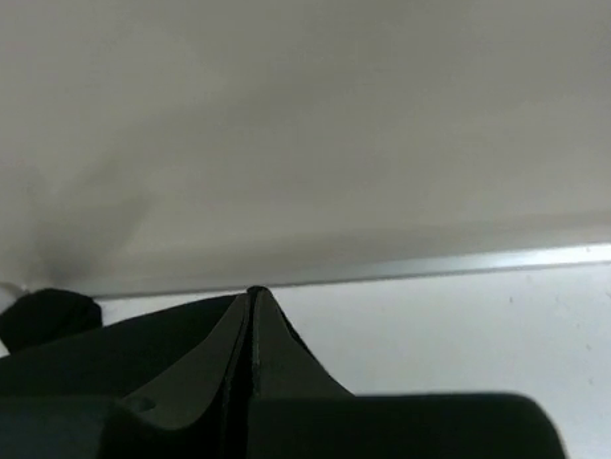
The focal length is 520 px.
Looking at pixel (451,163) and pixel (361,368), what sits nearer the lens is pixel (451,163).
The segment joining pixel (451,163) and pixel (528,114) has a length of 8 cm.
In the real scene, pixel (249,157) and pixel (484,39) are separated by 23 cm, point to point.
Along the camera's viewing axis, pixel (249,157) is 49 cm out.
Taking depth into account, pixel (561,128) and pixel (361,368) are 32 cm apart.
